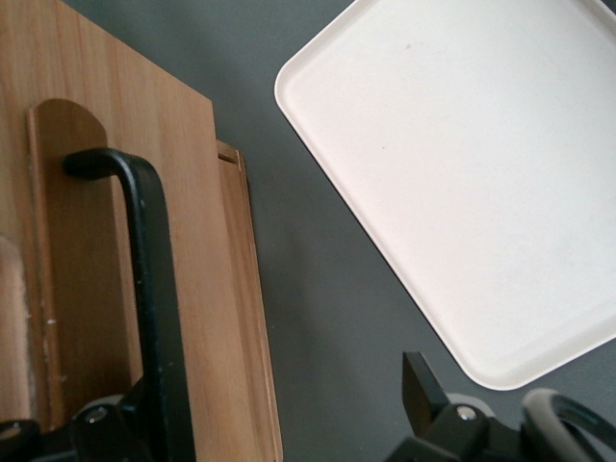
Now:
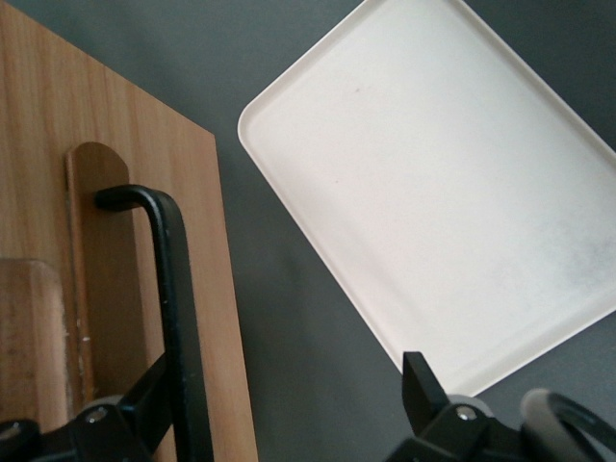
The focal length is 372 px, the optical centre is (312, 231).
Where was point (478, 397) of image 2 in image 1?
[536, 382]
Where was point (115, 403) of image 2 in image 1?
on the gripper
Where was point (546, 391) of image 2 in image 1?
[614, 378]
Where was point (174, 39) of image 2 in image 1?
out of view
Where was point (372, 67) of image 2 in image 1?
[426, 20]
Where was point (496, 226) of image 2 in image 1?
[563, 197]
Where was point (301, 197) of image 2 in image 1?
[344, 164]
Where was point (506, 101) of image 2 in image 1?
[583, 56]
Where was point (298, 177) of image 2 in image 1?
[341, 142]
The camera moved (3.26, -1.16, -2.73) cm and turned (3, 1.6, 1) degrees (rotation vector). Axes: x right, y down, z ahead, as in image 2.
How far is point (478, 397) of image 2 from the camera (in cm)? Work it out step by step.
Match in image 1: (536, 382)
Lens distortion: small
Without the rotation = (536, 382) rotated by (-3, -1.6, -1) degrees = (530, 399)
Parallax in x = 530 - 478 = 52 px
Pixels from centre = 530 - 312 = 218 px
Depth = (focal length * move right - pixels from centre * move ahead) / parallax = (372 * 3.26 - 218 * (-2.73)) / 52 = (1212.72 - (-595.14)) / 52 = 1807.86 / 52 = 34.8 cm
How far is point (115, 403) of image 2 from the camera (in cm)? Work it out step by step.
Match in image 1: it moves with the camera, so can't triangulate
Estimated depth ≈ 10.7 cm
